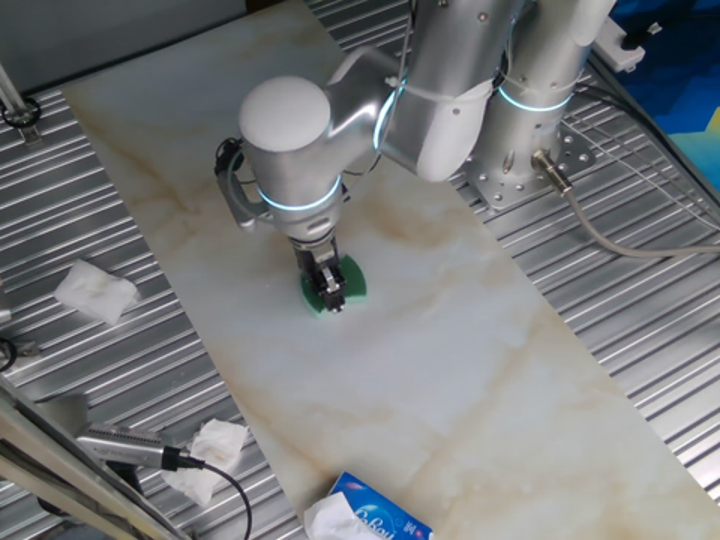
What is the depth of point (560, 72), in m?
1.01
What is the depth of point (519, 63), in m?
1.02
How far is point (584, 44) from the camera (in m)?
0.97
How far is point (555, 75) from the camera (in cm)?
101.3
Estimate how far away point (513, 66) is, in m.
1.03
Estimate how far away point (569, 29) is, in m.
0.93
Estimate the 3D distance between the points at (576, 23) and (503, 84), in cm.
18.0
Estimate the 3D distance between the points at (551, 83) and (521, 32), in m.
0.09
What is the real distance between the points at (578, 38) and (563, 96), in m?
0.13
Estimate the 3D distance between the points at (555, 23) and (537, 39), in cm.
4.2
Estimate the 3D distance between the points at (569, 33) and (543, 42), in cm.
4.0
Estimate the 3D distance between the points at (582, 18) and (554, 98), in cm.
16.9
